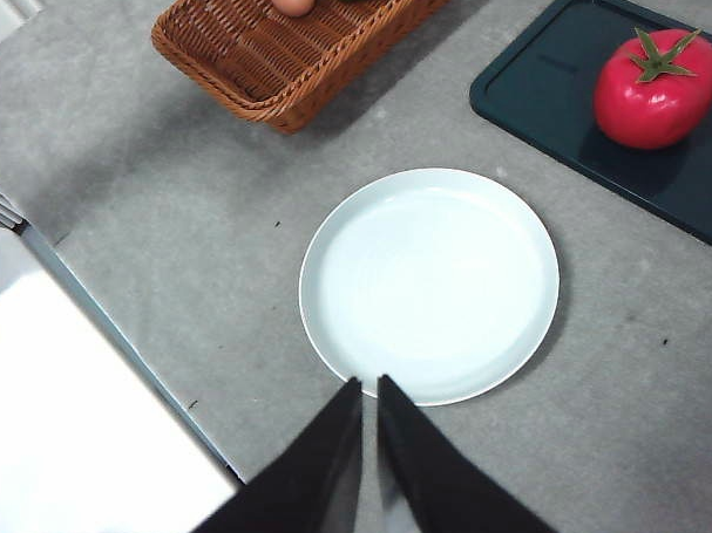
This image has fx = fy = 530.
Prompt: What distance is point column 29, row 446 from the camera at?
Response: Roughly 414 mm.

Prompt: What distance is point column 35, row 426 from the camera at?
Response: Roughly 420 mm.

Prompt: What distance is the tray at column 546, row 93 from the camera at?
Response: Roughly 438 mm.

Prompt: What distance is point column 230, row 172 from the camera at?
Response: Roughly 487 mm.

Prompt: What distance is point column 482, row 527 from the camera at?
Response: Roughly 67 mm.

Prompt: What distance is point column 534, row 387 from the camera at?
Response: Roughly 345 mm.

